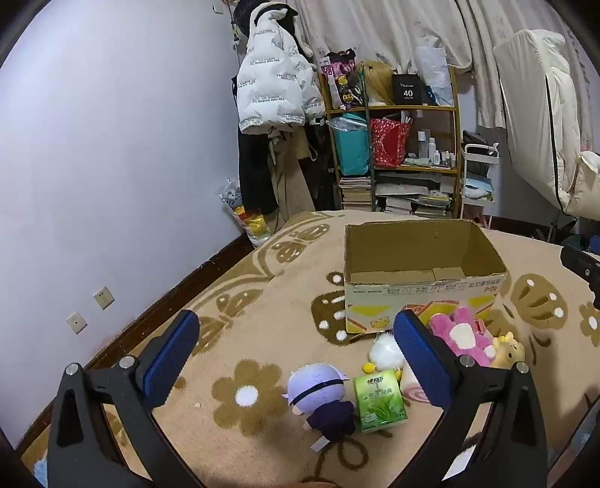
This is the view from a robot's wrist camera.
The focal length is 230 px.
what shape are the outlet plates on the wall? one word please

square

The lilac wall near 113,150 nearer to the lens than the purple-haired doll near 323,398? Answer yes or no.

no

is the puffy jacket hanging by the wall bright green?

no, it's white

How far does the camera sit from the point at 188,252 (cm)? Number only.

119.4

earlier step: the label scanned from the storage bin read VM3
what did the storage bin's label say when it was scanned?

it said VM3

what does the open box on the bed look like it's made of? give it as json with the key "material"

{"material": "cardboard"}

